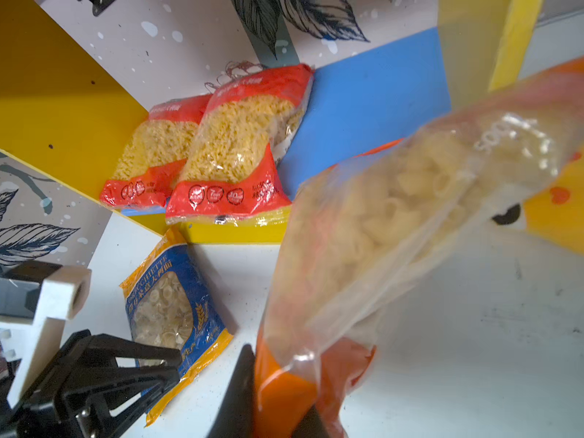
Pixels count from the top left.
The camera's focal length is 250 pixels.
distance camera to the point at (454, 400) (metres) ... 0.27
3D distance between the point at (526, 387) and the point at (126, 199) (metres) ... 0.52
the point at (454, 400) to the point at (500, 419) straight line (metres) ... 0.03
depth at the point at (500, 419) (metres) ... 0.26
